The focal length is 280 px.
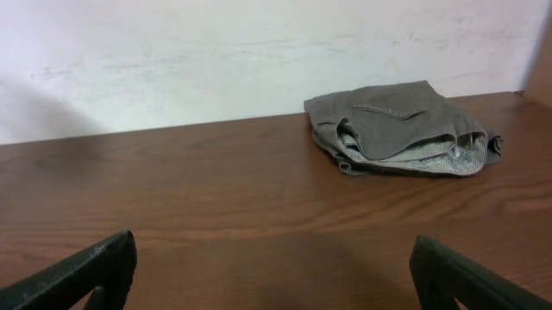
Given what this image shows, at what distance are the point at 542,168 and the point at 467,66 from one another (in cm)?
29.1

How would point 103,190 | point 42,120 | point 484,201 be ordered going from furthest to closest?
point 42,120 > point 103,190 > point 484,201

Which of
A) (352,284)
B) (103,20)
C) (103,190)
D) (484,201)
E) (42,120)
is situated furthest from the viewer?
(42,120)

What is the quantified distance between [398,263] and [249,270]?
0.484 feet

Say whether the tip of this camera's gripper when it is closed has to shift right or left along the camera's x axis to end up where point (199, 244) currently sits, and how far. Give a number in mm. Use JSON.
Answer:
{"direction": "left", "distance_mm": 84}

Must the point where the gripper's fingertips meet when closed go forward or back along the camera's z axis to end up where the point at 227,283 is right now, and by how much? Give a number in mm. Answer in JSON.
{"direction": "forward", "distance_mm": 178}

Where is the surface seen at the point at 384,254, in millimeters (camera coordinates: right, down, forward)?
(113, 103, 284)

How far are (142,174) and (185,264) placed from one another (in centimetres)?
22.3

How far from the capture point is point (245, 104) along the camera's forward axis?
60.1 centimetres

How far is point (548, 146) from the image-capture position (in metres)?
0.427

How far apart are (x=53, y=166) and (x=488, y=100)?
883 millimetres

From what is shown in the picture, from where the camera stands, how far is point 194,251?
12.30 inches

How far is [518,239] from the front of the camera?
287 mm

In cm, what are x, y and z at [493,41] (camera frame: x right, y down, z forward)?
(44.7, -22.8, 56.2)

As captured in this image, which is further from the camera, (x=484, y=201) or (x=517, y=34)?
(x=517, y=34)

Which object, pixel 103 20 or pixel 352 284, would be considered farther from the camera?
pixel 103 20

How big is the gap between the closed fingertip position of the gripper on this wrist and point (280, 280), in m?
0.197

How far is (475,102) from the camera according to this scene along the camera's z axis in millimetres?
589

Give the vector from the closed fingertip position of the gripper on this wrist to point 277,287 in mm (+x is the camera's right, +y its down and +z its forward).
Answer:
(4, 92, 170)

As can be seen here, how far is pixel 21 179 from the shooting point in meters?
0.488

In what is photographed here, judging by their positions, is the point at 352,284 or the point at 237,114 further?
the point at 237,114

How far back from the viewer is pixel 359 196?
14.35 inches

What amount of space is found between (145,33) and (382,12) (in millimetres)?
449

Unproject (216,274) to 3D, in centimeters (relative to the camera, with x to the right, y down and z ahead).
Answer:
(-5.8, 12.3, 28.4)

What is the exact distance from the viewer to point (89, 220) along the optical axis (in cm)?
37.5

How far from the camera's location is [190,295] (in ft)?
0.873

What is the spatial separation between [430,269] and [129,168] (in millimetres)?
498
